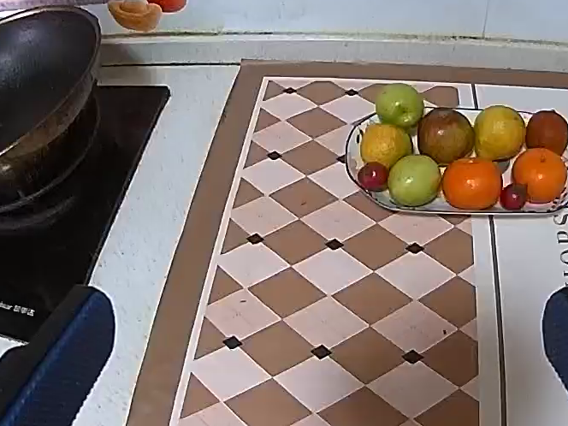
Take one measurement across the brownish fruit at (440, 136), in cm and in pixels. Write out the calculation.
True size: about 6.5 cm
Edge pixels: (417, 136), (474, 136)
Apparent size = 474 - 417 = 57 px
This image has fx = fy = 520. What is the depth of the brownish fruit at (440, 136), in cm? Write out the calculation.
Depth = focal length * true size / apparent size = 520 * 6.5 / 57 = 59.3 cm
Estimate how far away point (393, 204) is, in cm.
54.3
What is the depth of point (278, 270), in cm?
51.5
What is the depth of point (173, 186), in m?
0.60
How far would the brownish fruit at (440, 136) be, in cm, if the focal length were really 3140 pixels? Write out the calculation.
Depth = focal length * true size / apparent size = 3140 * 6.5 / 57 = 358.1 cm
